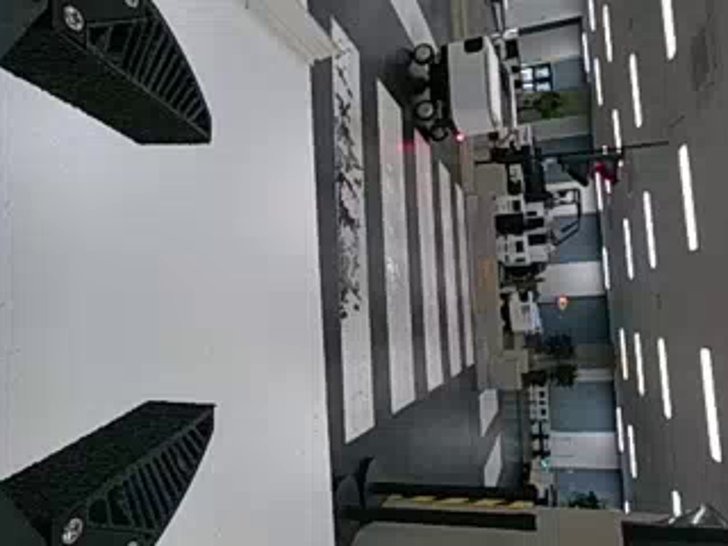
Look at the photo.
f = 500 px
direct distance point x=453, y=269–point x=685, y=358 (centimeters): 354
direct distance point x=449, y=62–point x=465, y=515 (centimeters): 355
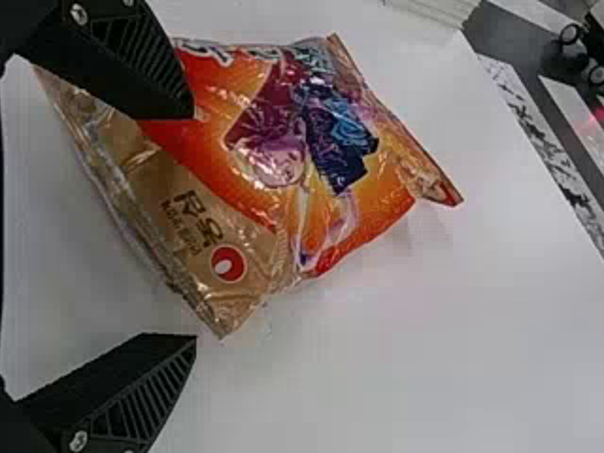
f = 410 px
direct distance point x=272, y=399–point x=423, y=378 (centimeters): 9
direct distance point x=531, y=131–point x=555, y=408 (centimeters): 247
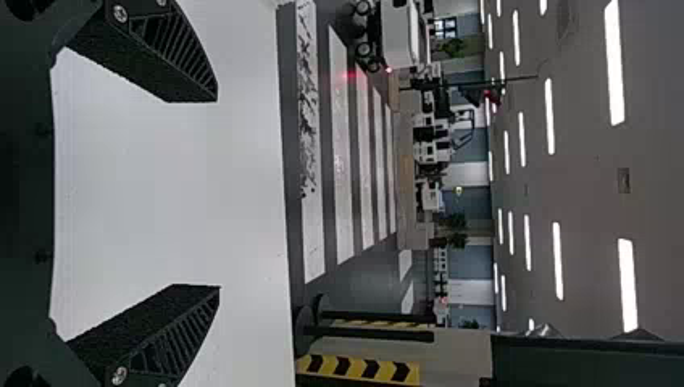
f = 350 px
direct distance point x=344, y=49–point x=100, y=237 (centimeters): 377
direct distance point x=639, y=270–point x=579, y=23 (centimeters): 315
